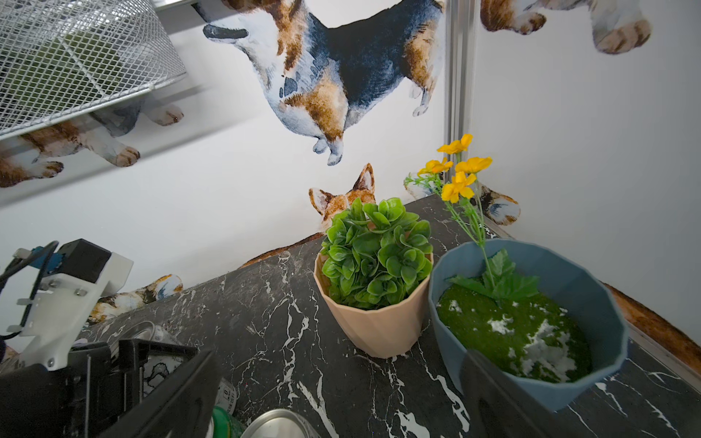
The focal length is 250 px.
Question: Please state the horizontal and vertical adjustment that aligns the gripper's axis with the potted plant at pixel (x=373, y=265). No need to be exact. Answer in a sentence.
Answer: To line the gripper up with the potted plant at pixel (x=373, y=265) in its own frame, it should move 33 millimeters right and 64 millimeters down.

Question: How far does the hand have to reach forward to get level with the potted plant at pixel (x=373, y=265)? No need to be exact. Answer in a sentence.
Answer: The axial distance from the jaws to the potted plant at pixel (x=373, y=265) is 147 millimeters.

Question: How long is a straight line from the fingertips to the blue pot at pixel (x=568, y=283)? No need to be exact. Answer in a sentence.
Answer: The blue pot at pixel (x=568, y=283) lies roughly 249 millimeters from the fingertips.

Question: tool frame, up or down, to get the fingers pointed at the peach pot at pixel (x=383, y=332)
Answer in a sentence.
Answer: In the tool frame, the vertical direction toward the peach pot at pixel (x=383, y=332) is down.

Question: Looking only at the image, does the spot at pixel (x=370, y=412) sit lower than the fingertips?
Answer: Yes.

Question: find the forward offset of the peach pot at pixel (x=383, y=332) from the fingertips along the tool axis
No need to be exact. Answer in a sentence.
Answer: Depth-wise, along the approach, the peach pot at pixel (x=383, y=332) lies in front of the fingers by 119 millimeters.

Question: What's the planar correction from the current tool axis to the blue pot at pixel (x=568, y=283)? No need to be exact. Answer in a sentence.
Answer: Aligning the claw with the blue pot at pixel (x=568, y=283) in the end effector's frame takes 211 millimeters right and 61 millimeters down.

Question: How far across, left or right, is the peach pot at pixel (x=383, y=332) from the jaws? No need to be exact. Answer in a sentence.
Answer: Seen from the wrist camera, the peach pot at pixel (x=383, y=332) is offset from the fingertips by 44 millimeters right.

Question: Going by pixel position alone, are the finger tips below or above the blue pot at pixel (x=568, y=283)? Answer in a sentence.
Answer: In the picture, the finger tips are below the blue pot at pixel (x=568, y=283).

